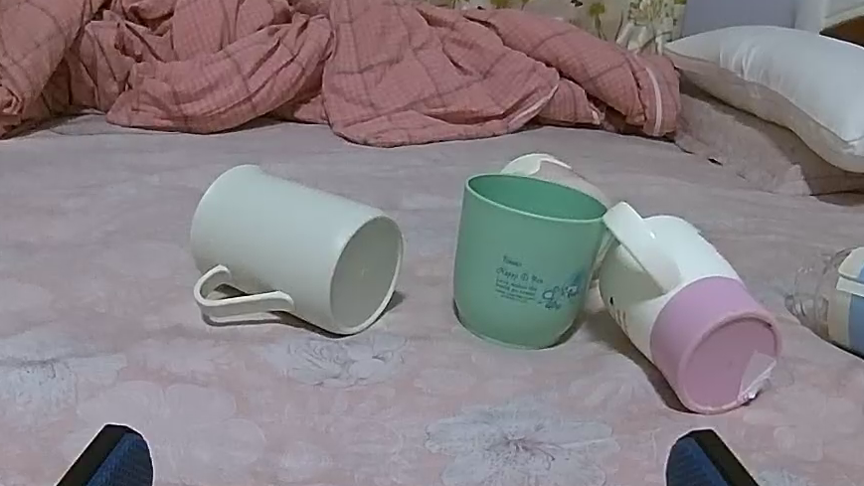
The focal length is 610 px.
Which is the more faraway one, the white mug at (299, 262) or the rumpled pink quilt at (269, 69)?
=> The rumpled pink quilt is the more distant one.
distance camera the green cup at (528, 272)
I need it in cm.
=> The camera is 33.7 centimeters from the green cup at (528, 272).
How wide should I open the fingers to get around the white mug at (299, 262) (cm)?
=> 7.7 centimeters, roughly.
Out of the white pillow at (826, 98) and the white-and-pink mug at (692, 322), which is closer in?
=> I'd say the white-and-pink mug.
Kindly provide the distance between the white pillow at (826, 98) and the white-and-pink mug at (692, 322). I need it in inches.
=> approx 29.1 inches
